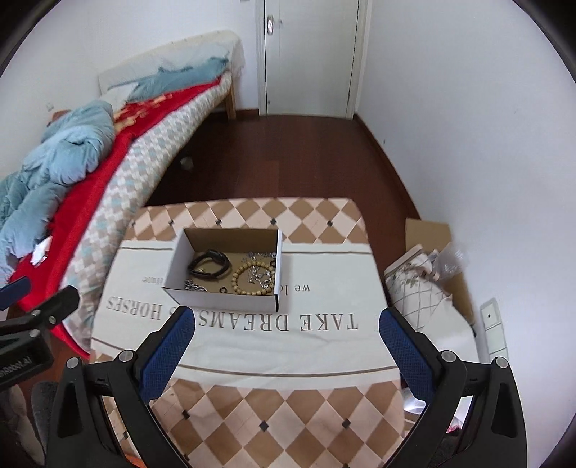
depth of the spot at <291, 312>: 35 cm
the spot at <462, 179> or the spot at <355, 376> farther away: The spot at <462, 179>
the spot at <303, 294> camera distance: 37 cm
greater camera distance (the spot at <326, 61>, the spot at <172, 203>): The spot at <326, 61>
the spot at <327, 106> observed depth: 183 cm
